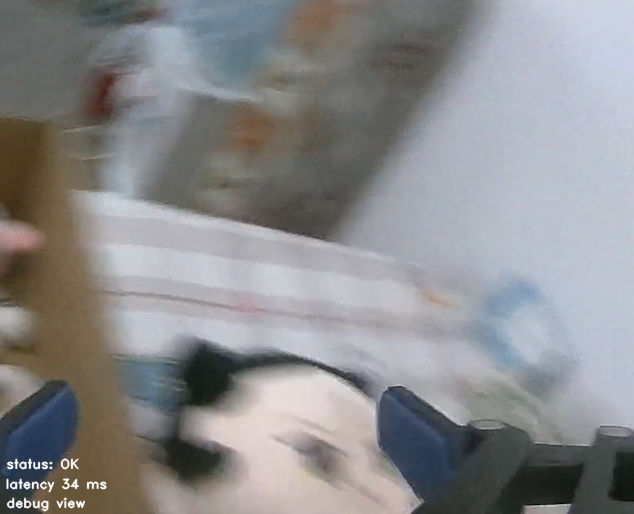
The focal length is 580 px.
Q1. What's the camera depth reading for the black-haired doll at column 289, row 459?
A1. 10.3 in

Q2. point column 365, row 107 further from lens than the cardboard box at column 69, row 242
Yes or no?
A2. yes

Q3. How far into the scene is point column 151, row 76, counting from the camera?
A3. 41.3 in

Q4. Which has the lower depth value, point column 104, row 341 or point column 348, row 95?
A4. point column 104, row 341

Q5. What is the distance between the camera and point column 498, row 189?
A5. 28.2 in

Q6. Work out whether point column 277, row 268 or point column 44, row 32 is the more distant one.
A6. point column 44, row 32

